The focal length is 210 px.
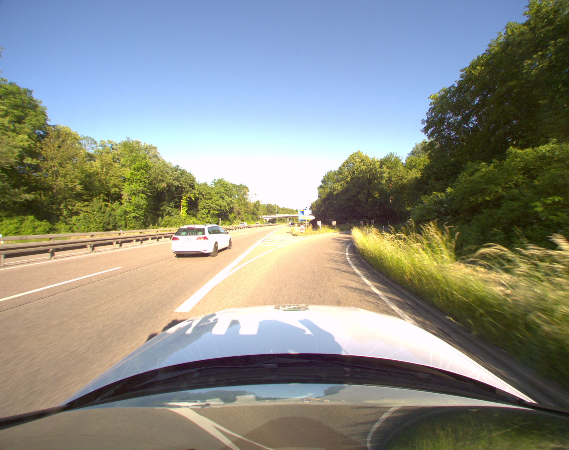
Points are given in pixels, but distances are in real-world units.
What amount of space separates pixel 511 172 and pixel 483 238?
342 cm

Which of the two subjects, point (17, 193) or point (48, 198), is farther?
point (48, 198)

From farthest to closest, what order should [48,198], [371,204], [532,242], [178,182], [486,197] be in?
[178,182] > [371,204] > [48,198] > [486,197] > [532,242]

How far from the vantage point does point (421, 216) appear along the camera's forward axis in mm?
14364

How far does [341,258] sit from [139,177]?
41869mm

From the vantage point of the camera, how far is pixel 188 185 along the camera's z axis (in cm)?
6391

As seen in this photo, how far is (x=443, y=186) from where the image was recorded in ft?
62.5

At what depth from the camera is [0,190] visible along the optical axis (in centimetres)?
2233

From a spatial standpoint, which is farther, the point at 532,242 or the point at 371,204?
the point at 371,204

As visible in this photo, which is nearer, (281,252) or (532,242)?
(532,242)

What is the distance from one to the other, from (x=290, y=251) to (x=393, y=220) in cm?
4135

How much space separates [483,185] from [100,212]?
46.5 m

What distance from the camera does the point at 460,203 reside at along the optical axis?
11573 millimetres

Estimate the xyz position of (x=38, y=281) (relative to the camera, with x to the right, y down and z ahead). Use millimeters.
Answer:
(-6618, 1499, 5626)

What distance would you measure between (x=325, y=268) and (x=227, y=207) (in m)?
76.0

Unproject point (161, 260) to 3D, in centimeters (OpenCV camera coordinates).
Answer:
(-490, 142, 823)

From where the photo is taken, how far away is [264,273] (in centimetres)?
652

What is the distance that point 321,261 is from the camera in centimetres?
885

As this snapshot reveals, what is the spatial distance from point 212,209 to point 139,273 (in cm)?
7374

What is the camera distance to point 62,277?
6.01 meters

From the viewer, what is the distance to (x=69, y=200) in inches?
1326

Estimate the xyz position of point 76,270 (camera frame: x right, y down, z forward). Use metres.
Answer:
(-6.92, 1.51, 6.94)

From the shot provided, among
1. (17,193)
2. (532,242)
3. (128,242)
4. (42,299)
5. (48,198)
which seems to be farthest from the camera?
(48,198)
